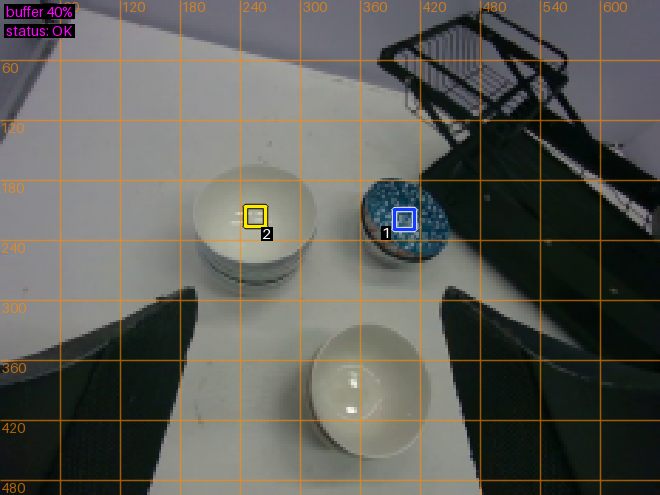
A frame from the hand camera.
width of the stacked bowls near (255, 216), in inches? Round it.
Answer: 4 in
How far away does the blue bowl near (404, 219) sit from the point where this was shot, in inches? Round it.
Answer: 22 in
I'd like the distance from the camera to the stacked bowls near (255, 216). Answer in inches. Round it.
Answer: 16 in
